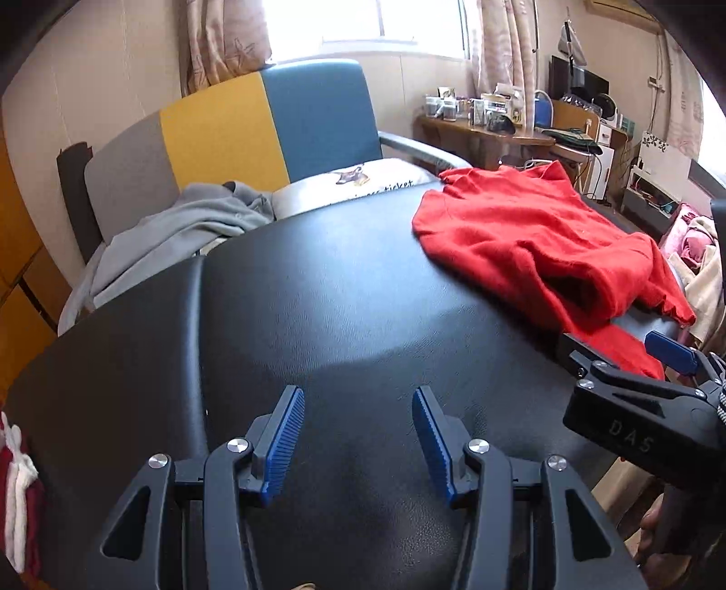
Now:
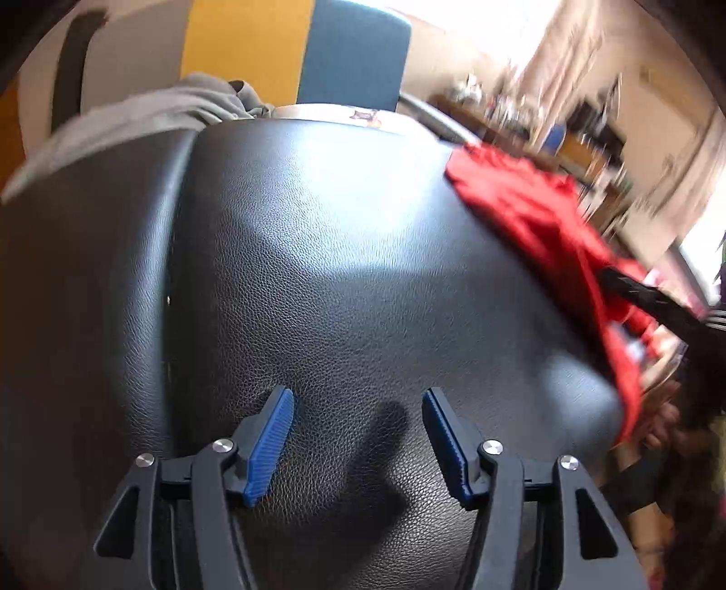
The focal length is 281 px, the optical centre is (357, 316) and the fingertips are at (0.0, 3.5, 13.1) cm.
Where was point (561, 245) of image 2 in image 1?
[518, 270]
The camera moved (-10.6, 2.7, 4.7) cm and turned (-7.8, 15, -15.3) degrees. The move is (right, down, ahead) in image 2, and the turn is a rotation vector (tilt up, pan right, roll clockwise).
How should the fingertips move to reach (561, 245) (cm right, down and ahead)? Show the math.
Same point in image 1: (518, 270)
Lens distortion: too large to triangulate
Estimated depth ≈ 22.2 cm
Right of the camera ≈ 20.7 cm
Down from the camera ≈ -7.2 cm
From the fingertips = (right, down, depth) - fingertips = (20.7, -7.2, 22.2) - (0.0, 3.5, 13.1) = (20.7, -10.7, 9.1) cm
Is that point where the fingertips would close? no
